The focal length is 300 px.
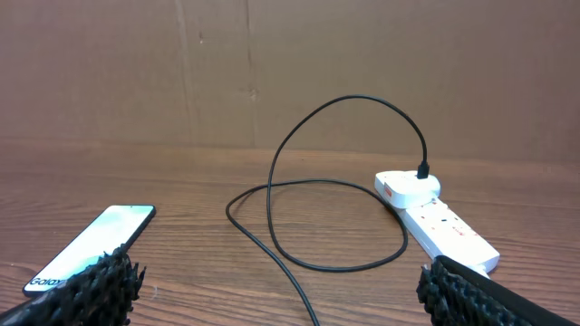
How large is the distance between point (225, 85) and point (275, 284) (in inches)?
16.89

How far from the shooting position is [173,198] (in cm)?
47.1

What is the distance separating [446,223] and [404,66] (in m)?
0.313

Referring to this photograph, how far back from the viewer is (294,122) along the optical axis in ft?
2.025

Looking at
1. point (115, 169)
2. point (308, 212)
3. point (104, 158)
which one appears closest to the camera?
point (308, 212)

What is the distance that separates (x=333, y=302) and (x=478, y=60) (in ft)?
1.606

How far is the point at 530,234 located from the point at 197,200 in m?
0.465

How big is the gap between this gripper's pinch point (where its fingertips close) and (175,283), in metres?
0.273

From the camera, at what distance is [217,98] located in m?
0.622

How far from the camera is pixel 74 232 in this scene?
40.1 cm

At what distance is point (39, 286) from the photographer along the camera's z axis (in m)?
0.309

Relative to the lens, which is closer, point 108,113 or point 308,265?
point 308,265

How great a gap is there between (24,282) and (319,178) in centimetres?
40.9

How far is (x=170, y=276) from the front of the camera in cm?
32.7

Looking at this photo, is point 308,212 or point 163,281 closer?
point 163,281

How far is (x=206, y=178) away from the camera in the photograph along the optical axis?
1.734 ft

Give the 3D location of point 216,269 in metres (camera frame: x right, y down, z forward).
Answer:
(-0.081, 0.123, 0.336)

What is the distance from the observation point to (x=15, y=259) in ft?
1.170

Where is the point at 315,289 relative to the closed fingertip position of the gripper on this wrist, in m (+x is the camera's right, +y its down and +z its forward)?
(0.030, 0.099, 0.213)

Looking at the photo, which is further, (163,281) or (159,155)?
(159,155)

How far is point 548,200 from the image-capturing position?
0.441 metres

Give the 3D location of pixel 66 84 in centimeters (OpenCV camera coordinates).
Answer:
(-50.3, -17.6, 66.5)

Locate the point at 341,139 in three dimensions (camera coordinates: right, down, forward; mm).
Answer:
(112, -47, 615)

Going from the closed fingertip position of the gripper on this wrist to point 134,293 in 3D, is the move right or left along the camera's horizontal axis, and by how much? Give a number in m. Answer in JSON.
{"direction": "left", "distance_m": 0.048}

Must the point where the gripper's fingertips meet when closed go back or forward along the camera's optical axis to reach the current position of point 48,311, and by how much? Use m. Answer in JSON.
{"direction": "back", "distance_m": 0.034}

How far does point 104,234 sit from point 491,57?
0.672 metres

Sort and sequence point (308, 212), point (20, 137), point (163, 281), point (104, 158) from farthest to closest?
point (20, 137)
point (104, 158)
point (308, 212)
point (163, 281)
